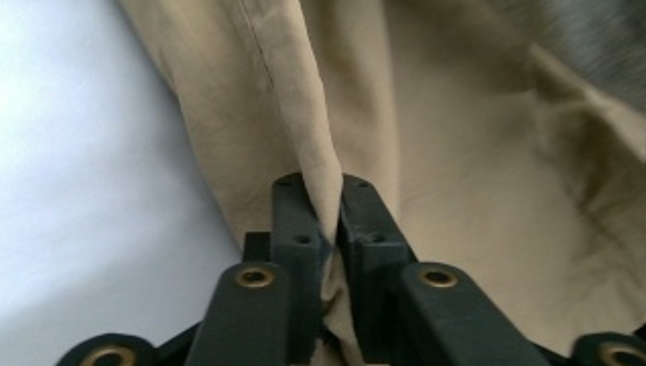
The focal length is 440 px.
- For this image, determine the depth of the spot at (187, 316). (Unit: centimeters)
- That's 11.9 cm.
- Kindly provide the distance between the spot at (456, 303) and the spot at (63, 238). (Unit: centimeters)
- About 9.9 cm apart.
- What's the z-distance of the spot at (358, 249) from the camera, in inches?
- About 3.4 in from the camera.
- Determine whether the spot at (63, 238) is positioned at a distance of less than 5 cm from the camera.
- no
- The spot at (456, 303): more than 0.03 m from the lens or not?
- yes
